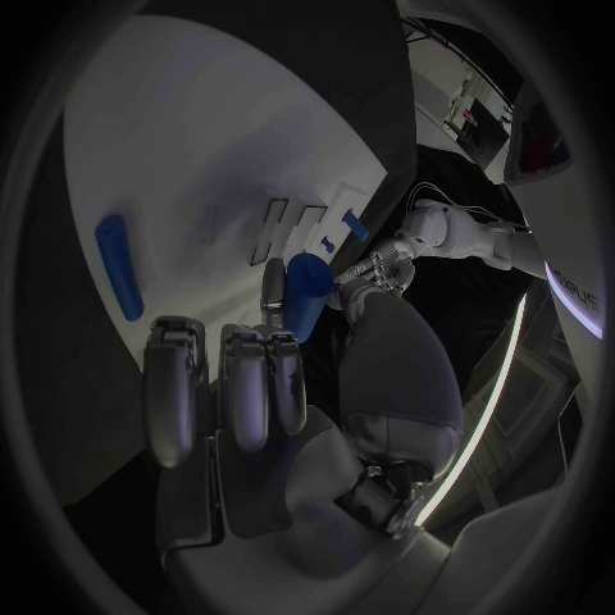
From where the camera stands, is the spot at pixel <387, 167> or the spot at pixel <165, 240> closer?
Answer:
spot at pixel <165, 240>
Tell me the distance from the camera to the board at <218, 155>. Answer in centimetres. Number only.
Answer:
6.9
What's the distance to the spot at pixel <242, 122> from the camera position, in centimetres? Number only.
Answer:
6.6
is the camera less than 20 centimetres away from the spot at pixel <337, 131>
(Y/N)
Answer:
Y
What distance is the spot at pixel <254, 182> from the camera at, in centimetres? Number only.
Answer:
9.8
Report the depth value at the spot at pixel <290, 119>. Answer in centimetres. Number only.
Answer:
8.2
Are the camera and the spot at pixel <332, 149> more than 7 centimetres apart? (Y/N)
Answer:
Y
